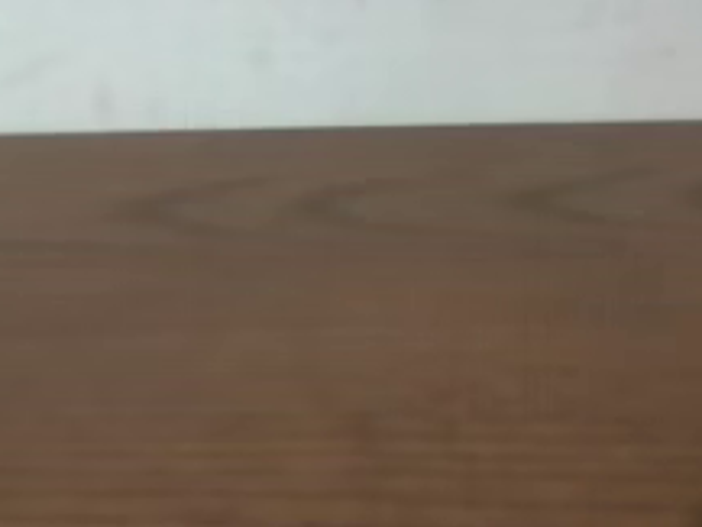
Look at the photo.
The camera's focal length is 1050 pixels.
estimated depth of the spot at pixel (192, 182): 555 millimeters
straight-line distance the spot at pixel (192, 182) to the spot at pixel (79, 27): 117 millimeters
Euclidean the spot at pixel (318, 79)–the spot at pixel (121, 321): 235 millimeters
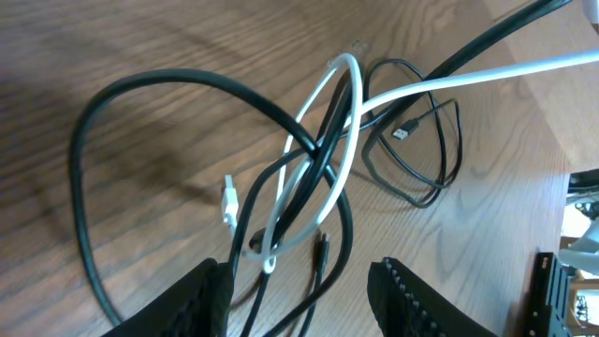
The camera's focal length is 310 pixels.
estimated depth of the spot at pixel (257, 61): 266 millimeters
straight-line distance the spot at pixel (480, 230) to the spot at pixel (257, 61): 363 millimeters
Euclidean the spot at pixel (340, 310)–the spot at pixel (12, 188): 231 millimeters
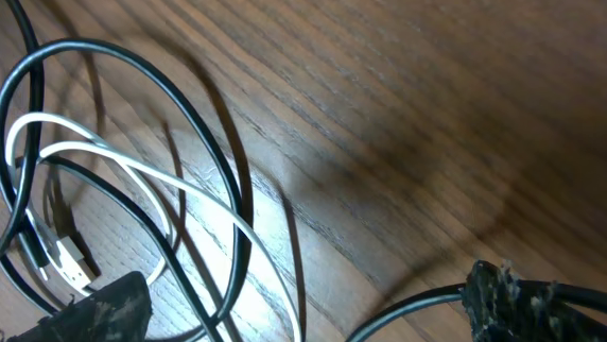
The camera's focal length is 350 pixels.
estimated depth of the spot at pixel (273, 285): 144 millimeters
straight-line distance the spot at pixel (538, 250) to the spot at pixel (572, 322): 60 millimeters
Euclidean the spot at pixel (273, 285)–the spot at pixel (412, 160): 76 millimeters
